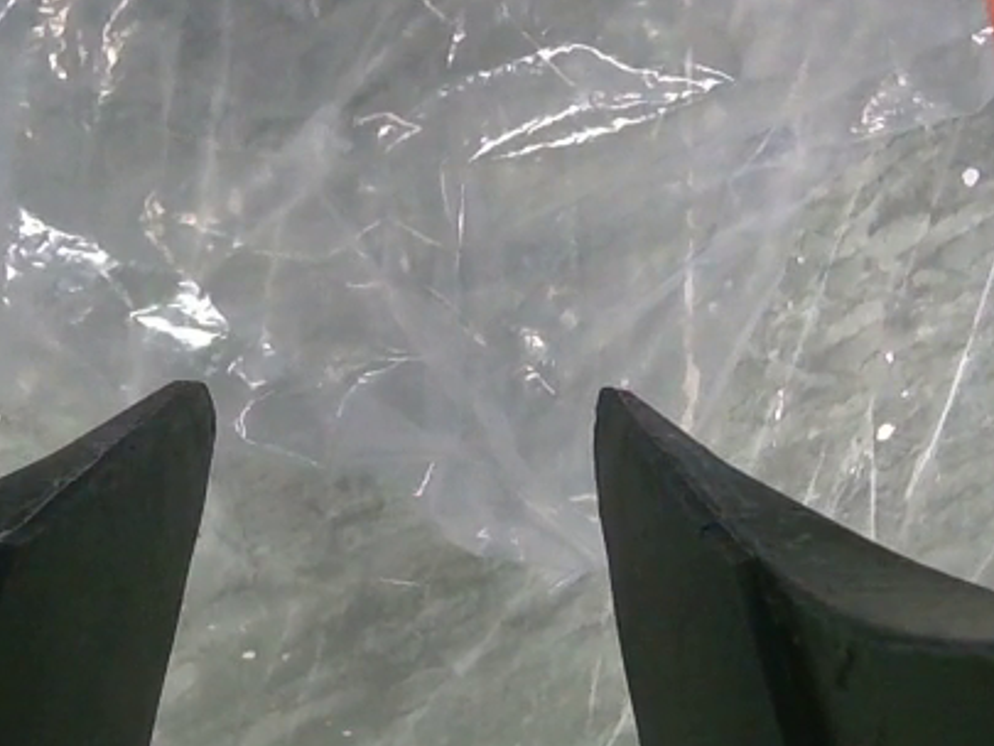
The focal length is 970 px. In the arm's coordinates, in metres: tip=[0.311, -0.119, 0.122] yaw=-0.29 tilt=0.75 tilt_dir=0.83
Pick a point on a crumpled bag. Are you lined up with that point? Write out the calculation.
Crumpled bag: pixel (371, 136)
Spot straight below the gripper: (288, 274)
Offset right in the image ≈ 0.024 m
Offset up in the image ≈ 0.035 m
Image right, in the arm's axes = (cos(yaw), sin(yaw)) = (cos(-0.29), sin(-0.29)) = (0.958, -0.286)
Image up, in the arm's axes = (-sin(yaw), cos(yaw)) = (0.286, 0.958)
Move = offset right × image right + offset up × image up = 0.024 × (0.958, -0.286) + 0.035 × (0.286, 0.958) = (0.033, 0.027) m
Goal = tip + move = (0.311, -0.119) + (0.033, 0.027) = (0.344, -0.092) m
Distance to move = √(0.033² + 0.027²) = 0.043 m
Lined up (within 0.02 m)? 0.043 ≥ 0.02, so no
